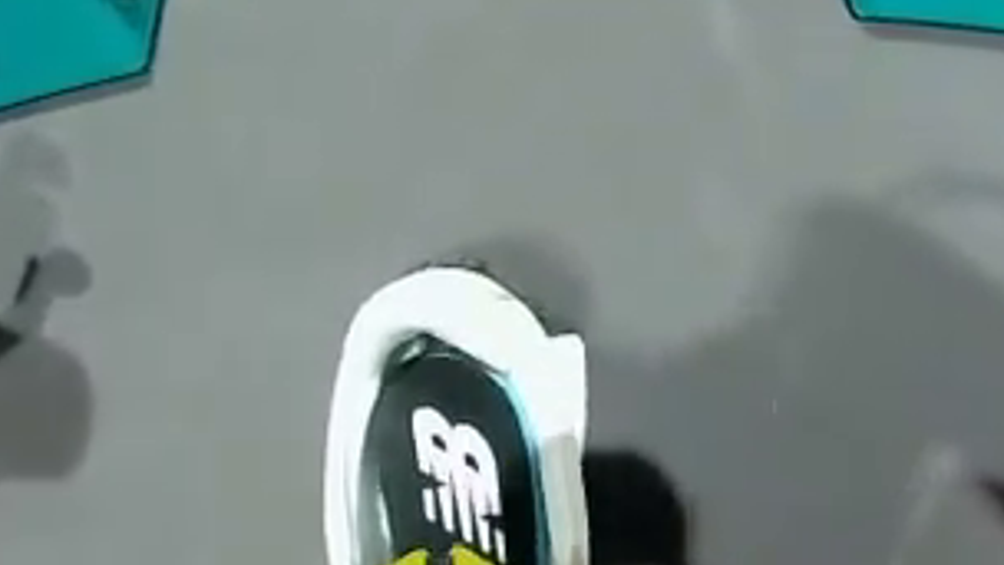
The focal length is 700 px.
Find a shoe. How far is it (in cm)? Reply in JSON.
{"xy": [460, 398], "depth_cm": 21.8}
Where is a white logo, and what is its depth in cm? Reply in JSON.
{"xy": [460, 467], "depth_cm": 22.7}
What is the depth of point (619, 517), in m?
0.281
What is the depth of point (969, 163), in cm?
27.7
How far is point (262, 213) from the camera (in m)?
0.339
